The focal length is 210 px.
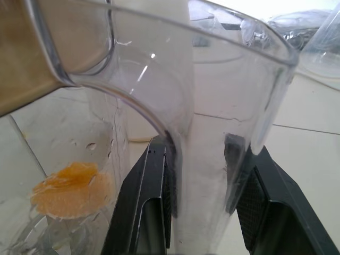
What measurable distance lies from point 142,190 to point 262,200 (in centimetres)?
3.6

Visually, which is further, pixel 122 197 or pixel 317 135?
pixel 317 135

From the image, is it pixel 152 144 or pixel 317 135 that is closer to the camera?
pixel 152 144

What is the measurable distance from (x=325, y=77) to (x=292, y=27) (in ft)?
0.518

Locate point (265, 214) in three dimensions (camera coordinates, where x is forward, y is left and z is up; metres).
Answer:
(0.062, -0.029, -0.026)

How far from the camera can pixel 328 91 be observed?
332 millimetres

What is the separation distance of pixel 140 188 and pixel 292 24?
54.3cm

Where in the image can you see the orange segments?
(71,189)

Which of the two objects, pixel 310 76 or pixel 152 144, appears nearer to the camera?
pixel 152 144

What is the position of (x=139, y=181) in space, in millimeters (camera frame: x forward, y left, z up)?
(64, 9, -16)

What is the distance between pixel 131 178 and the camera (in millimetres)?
65

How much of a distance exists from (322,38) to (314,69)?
6.5cm

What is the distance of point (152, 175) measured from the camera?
66mm

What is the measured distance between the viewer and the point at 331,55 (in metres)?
0.395

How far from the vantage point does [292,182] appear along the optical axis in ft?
0.220

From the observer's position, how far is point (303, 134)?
9.94 inches

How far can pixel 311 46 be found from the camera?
15.87 inches

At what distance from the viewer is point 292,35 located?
440mm
